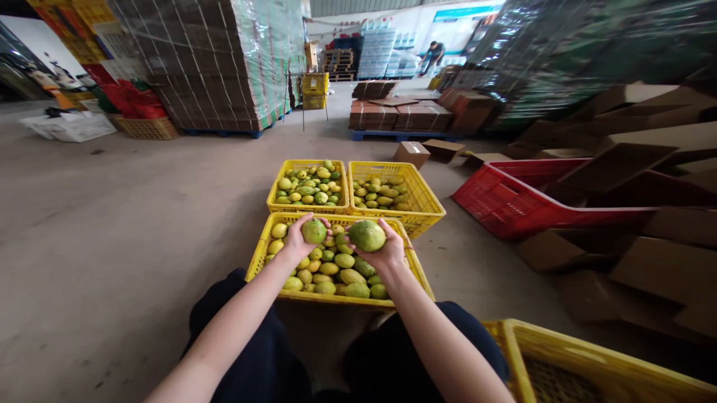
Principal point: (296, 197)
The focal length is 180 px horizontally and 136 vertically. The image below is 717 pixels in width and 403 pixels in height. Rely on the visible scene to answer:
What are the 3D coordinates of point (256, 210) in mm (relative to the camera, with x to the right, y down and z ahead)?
(-242, 105, 1063)

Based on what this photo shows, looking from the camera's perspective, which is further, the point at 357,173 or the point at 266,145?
the point at 266,145

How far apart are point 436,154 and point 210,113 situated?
2.19m

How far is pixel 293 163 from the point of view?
1.06 meters

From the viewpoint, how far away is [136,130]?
2.05 m

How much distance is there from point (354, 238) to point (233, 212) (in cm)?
87.7

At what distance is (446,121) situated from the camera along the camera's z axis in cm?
161.6

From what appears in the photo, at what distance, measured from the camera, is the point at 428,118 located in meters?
1.62

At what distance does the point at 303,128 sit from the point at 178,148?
1.45m

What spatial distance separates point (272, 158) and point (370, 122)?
1036mm

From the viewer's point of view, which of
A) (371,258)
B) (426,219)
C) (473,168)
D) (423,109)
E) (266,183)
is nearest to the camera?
(371,258)

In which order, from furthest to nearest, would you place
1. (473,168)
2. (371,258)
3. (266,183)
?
(473,168) → (266,183) → (371,258)

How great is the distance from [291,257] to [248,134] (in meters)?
2.09

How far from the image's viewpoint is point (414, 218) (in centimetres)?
72.6

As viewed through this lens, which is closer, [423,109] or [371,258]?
[371,258]

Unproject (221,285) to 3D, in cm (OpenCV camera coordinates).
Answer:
(-15.1, 23.4, 35.5)

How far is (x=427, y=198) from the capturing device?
80.7cm

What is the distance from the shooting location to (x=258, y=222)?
99.4cm

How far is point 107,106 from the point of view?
197.7 centimetres

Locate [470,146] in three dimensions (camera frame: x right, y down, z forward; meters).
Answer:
(1.715, -0.663, 1.760)

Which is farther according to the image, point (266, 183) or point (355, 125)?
point (355, 125)

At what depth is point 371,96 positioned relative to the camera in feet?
6.73

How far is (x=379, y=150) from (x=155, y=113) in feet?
7.82
